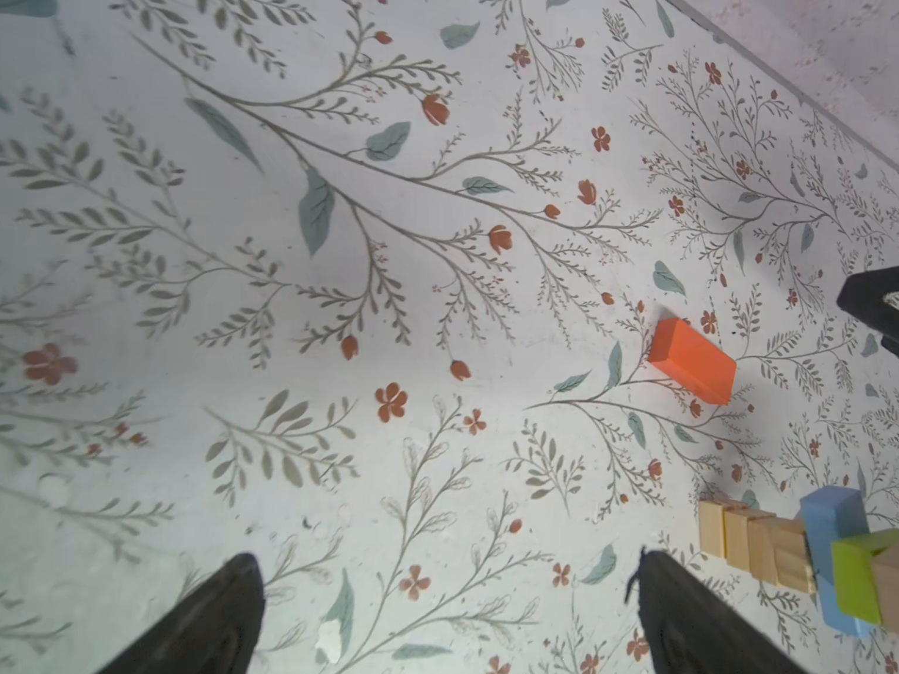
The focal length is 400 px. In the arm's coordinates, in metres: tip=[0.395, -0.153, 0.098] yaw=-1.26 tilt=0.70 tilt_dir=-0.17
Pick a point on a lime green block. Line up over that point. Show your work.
Lime green block: pixel (851, 550)
Where the gripper would land: (376, 497)
Gap right in the picture ≈ 0.203 m
Gap up in the picture ≈ -0.024 m
Picture right, in the arm's axes = (cos(yaw), sin(yaw)) = (cos(-1.26), sin(-1.26)) = (0.306, -0.952)
Picture up, in the arm's axes = (-sin(yaw), cos(yaw)) = (0.952, 0.306)
Move = gap right × picture right + gap up × picture up = 0.203 × (0.306, -0.952) + (-0.024) × (0.952, 0.306) = (0.039, -0.201) m
Target = tip + move = (0.395, -0.153) + (0.039, -0.201) = (0.434, -0.354) m
Length of the move = √(0.039² + (-0.201)²) = 0.205 m
Lined up to begin with (within 0.02 m)? 0.205 ≥ 0.02, so no
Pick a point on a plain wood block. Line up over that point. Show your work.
Plain wood block: pixel (737, 516)
Where the gripper would land: (376, 497)
Gap right in the picture ≈ 0.214 m
Gap up in the picture ≈ -0.024 m
Picture right, in the arm's axes = (cos(yaw), sin(yaw)) = (cos(-1.26), sin(-1.26)) = (0.306, -0.952)
Picture up, in the arm's axes = (-sin(yaw), cos(yaw)) = (0.952, 0.306)
Move = gap right × picture right + gap up × picture up = 0.214 × (0.306, -0.952) + (-0.024) × (0.952, 0.306) = (0.043, -0.211) m
Target = tip + move = (0.395, -0.153) + (0.043, -0.211) = (0.438, -0.364) m
Length of the move = √(0.043² + (-0.211)²) = 0.215 m
Lined up to begin with (within 0.02 m)? 0.215 ≥ 0.02, so no
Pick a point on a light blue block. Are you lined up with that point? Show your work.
Light blue block: pixel (839, 621)
Where the gripper would land: (376, 497)
Gap right in the picture ≈ 0.217 m
Gap up in the picture ≈ -0.061 m
Picture right, in the arm's axes = (cos(yaw), sin(yaw)) = (cos(-1.26), sin(-1.26)) = (0.306, -0.952)
Picture up, in the arm's axes = (-sin(yaw), cos(yaw)) = (0.952, 0.306)
Move = gap right × picture right + gap up × picture up = 0.217 × (0.306, -0.952) + (-0.061) × (0.952, 0.306) = (0.008, -0.225) m
Target = tip + move = (0.395, -0.153) + (0.008, -0.225) = (0.403, -0.378) m
Length of the move = √(0.008² + (-0.225)²) = 0.225 m
Lined up (within 0.02 m)? 0.225 ≥ 0.02, so no
